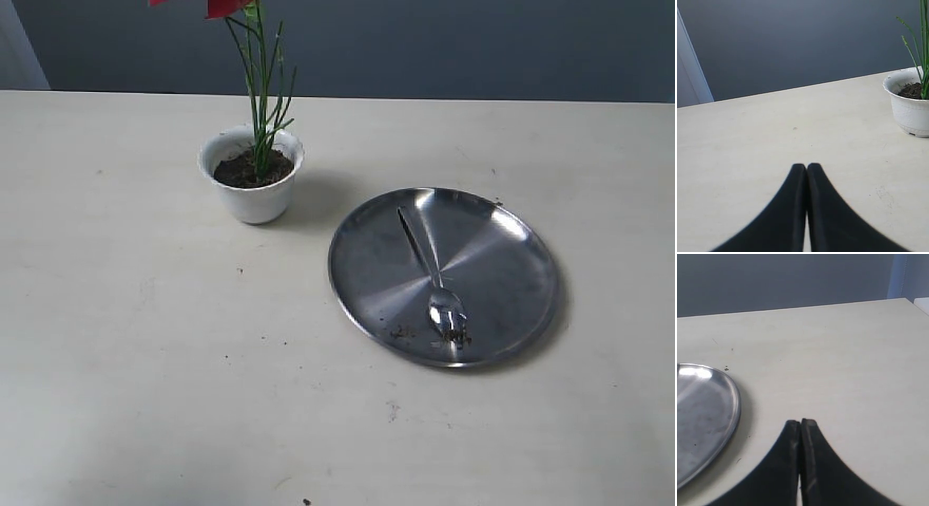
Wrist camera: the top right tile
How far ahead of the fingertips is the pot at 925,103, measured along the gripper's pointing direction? Close to 11.5 in.
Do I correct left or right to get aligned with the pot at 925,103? Right!
